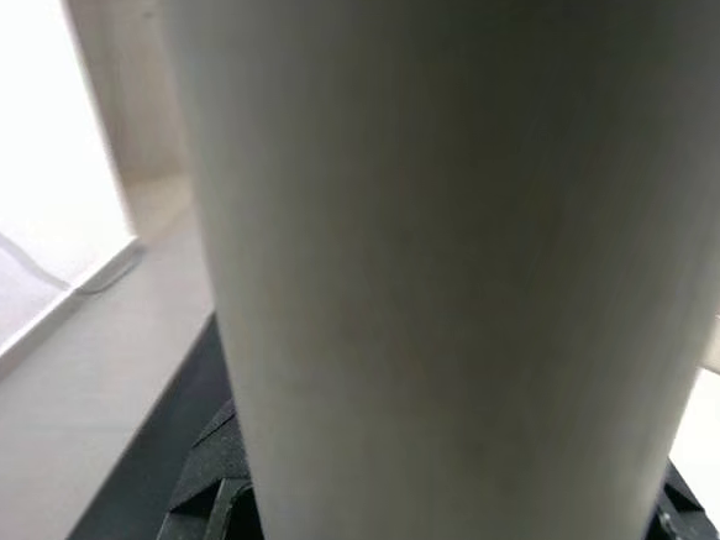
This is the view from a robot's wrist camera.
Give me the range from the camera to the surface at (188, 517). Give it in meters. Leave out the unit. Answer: 0.062
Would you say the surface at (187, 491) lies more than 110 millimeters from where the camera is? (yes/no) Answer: no
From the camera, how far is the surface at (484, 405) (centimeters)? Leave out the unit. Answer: 5.0
